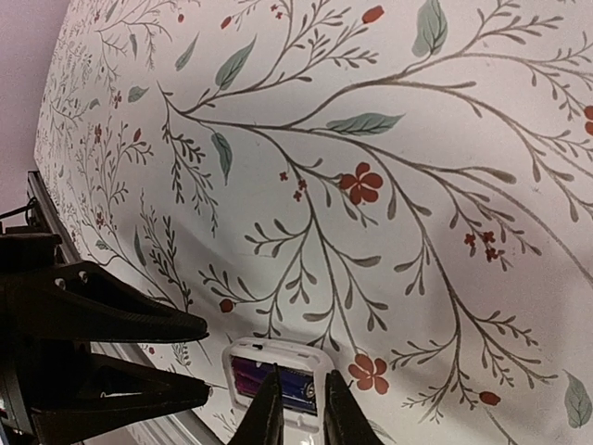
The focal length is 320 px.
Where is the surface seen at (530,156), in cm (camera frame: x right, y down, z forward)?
(7.2, -2.0, 7.8)

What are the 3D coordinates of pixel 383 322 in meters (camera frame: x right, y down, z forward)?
(0.031, 0.037, 0.109)

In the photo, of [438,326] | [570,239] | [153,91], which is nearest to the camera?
[570,239]

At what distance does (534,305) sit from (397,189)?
0.061 m

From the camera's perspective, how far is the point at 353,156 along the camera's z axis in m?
0.112

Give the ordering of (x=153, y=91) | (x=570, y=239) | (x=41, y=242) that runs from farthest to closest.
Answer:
1. (x=153, y=91)
2. (x=41, y=242)
3. (x=570, y=239)

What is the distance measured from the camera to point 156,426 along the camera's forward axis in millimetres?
224

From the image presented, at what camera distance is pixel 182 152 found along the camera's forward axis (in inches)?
6.53

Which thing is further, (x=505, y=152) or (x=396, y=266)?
(x=396, y=266)

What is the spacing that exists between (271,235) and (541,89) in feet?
0.384

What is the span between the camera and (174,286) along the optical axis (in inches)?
7.04

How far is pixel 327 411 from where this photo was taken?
0.068 metres

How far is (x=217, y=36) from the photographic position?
14.7 centimetres

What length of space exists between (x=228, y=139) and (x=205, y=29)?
0.073 meters

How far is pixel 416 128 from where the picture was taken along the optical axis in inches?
3.87

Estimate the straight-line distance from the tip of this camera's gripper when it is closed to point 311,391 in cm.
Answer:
2.7

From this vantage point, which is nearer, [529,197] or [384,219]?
[529,197]

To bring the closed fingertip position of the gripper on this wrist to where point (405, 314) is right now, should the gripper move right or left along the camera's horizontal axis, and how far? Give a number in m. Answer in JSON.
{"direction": "right", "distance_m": 0.037}

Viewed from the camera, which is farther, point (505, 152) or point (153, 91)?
point (153, 91)

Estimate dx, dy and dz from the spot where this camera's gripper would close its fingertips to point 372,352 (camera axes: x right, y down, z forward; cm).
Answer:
(2.7, -0.2, 1.9)

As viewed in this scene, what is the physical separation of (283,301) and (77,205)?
0.271 m

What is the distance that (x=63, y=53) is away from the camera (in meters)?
0.334

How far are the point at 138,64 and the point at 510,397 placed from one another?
0.286m

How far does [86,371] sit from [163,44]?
20.1 centimetres

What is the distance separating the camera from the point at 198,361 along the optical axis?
0.172 meters

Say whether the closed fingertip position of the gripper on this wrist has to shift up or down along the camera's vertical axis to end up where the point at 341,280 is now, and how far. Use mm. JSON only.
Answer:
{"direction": "up", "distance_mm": 30}

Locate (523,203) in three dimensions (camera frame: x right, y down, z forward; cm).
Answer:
(7.0, -0.5, 8.1)
